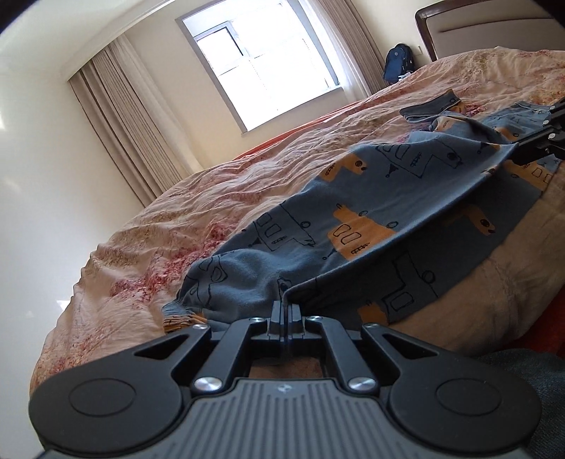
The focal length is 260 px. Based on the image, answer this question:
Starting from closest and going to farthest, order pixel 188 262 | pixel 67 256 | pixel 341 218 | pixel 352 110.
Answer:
1. pixel 341 218
2. pixel 188 262
3. pixel 352 110
4. pixel 67 256

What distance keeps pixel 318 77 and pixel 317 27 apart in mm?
891

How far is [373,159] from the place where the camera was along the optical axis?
0.769ft

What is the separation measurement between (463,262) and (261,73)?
140.81 inches

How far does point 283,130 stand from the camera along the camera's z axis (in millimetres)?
2650

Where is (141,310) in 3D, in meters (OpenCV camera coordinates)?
(-0.188, 0.086, 0.299)

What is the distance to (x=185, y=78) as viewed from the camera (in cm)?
221.0

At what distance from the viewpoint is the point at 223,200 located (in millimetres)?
465

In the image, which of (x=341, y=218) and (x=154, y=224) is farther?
(x=154, y=224)

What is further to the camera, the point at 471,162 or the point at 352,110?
the point at 352,110

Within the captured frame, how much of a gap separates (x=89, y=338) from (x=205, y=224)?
0.262 meters

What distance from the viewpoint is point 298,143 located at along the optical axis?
632 mm

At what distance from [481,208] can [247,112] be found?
3136 mm

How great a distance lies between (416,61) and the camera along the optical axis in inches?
73.42

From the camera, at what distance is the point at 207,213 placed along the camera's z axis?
438 millimetres

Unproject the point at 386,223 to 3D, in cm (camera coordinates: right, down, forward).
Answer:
(8.1, -1.7, 19.8)

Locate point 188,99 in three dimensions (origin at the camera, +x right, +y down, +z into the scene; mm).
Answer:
(-1015, -1530, 2311)

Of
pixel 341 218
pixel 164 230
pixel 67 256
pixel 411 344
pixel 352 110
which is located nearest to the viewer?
pixel 411 344

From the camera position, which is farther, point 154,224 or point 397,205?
point 154,224

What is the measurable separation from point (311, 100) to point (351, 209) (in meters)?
2.833

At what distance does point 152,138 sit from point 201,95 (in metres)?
0.680

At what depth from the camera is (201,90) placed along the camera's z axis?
230.9 cm

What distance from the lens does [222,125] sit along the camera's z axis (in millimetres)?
2513
